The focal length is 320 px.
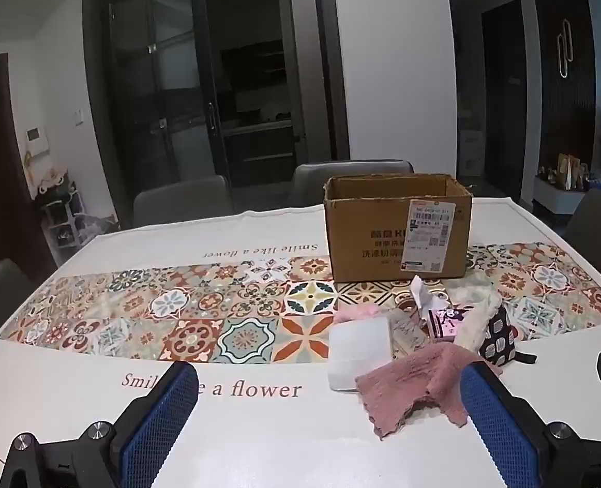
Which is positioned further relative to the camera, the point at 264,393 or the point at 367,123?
the point at 367,123

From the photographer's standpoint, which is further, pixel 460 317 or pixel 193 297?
pixel 193 297

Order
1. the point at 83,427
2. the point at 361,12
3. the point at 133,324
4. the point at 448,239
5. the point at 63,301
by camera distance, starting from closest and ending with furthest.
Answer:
1. the point at 83,427
2. the point at 448,239
3. the point at 133,324
4. the point at 63,301
5. the point at 361,12

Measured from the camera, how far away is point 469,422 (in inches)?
10.56

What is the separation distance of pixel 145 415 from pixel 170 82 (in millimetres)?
2018

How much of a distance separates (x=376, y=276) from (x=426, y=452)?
0.316 meters

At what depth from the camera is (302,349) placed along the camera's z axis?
419mm

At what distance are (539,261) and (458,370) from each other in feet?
1.303

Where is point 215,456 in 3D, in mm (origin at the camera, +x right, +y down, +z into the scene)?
(-99, 227, 281)

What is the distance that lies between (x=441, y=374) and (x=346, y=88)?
1508 millimetres

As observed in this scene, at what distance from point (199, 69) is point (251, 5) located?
2219 mm

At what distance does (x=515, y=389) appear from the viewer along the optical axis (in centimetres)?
28.5

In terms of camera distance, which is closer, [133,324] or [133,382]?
[133,382]

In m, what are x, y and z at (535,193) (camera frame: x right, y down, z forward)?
(2.008, -0.493, 2.192)

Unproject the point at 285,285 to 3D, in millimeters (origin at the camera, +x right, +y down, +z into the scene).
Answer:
(-28, 74, 568)

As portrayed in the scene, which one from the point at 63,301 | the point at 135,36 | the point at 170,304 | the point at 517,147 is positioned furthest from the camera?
the point at 517,147

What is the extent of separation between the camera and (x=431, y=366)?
1.033 feet

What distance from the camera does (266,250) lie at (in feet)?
2.309

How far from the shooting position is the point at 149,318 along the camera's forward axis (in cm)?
53.0

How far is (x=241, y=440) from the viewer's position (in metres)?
0.298

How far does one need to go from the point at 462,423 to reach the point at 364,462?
11.5 cm

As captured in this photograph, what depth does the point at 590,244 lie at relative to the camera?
50.6 cm

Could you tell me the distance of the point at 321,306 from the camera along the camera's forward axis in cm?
49.7
